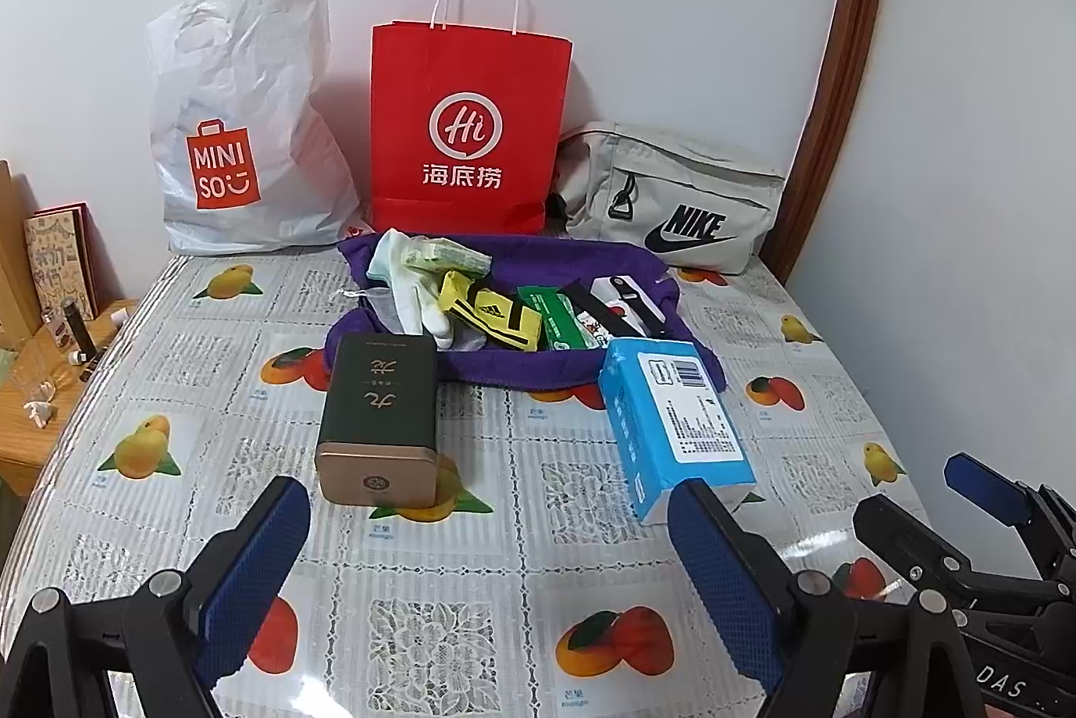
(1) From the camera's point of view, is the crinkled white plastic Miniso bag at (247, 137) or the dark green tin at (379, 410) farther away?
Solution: crinkled white plastic Miniso bag
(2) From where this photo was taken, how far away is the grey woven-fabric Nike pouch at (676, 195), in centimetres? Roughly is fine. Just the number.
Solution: 58
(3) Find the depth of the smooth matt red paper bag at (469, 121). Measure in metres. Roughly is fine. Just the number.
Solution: 0.51
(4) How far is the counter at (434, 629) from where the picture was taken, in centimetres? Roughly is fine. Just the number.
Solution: 27
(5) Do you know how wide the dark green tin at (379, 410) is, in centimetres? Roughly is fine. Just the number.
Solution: 8
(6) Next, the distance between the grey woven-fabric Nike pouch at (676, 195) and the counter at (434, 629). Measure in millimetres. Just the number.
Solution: 568
